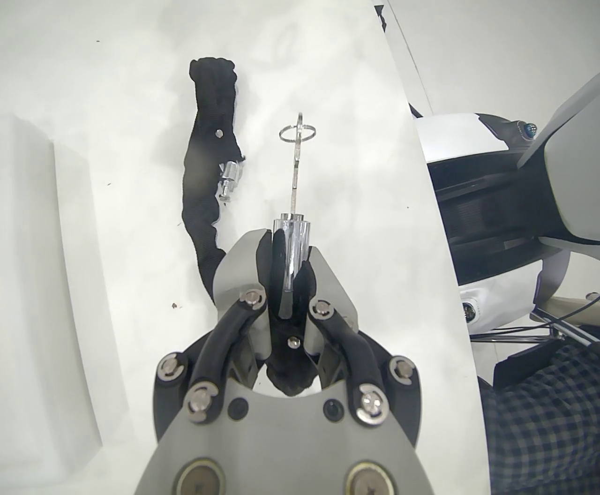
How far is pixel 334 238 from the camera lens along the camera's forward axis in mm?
231

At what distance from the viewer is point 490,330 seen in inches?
20.29

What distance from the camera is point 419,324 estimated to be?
0.756ft

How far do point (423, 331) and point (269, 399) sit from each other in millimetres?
228

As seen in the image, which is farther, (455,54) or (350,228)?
(455,54)

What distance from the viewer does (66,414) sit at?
157mm

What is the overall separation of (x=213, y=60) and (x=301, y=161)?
0.137 metres

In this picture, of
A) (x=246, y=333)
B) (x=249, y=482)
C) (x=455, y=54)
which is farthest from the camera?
(x=455, y=54)

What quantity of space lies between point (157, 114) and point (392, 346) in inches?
13.30

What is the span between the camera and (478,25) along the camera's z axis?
1.100 m

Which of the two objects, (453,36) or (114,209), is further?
(453,36)

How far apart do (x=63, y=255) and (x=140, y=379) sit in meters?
0.135

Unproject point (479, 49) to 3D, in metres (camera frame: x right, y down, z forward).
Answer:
(1.043, -1.090, 1.078)

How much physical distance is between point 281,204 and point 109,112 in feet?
0.656

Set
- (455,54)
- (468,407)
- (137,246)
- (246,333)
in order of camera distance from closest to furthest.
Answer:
(246,333), (137,246), (468,407), (455,54)

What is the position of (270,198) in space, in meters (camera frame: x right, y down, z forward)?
(-0.016, -0.054, 0.228)

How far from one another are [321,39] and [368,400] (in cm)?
35.4

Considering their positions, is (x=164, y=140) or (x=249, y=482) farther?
(x=164, y=140)

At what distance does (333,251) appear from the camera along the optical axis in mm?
229

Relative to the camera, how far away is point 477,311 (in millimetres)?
499

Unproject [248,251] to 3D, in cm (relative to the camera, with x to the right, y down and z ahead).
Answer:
(-1.8, 0.0, 10.5)

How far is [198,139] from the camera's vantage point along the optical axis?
8.25 inches

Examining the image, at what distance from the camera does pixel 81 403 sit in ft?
0.570
